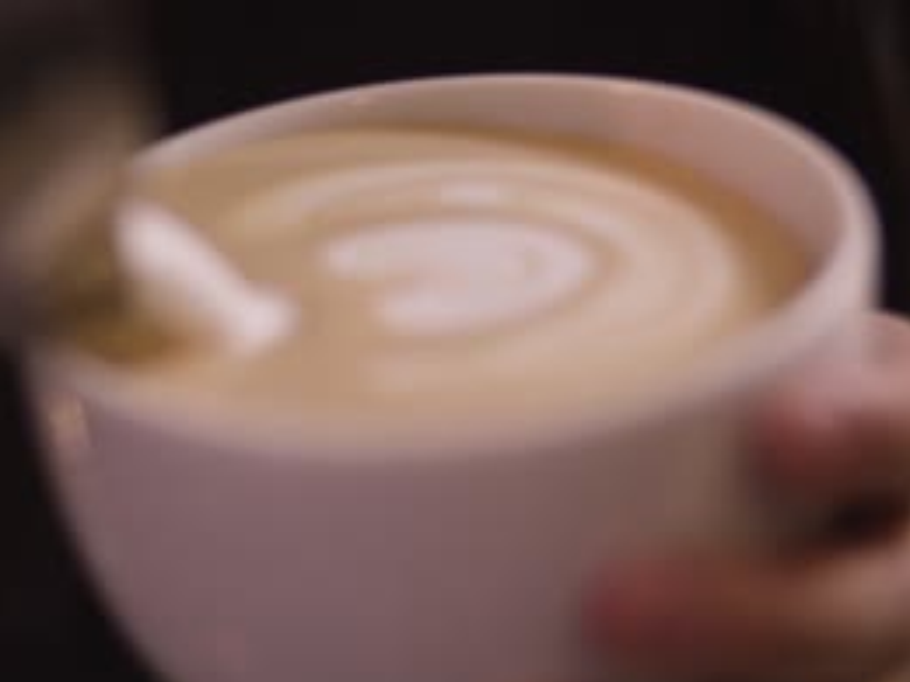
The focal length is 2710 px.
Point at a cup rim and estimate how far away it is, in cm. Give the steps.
Pixel: (519, 431)
Edges: (29, 368), (876, 243)
Size in pixels = √((876 − 29)² + (368 − 243)²) = 856 px
Physical size ≈ 11.0 cm
Depth = focal length × physical size / size in pixels = 2710 × 11.0 / 856 = 34.8 cm
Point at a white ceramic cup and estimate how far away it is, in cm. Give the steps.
Pixel: (456, 519)
Edges: (155, 666), (855, 183)
Size in pixels = √((855 − 155)² + (666 − 183)²) = 850 px
Physical size ≈ 11.0 cm
Depth = focal length × physical size / size in pixels = 2710 × 11.0 / 850 = 35.1 cm
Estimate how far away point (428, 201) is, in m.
0.430
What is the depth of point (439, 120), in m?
0.451
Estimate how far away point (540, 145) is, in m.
0.445
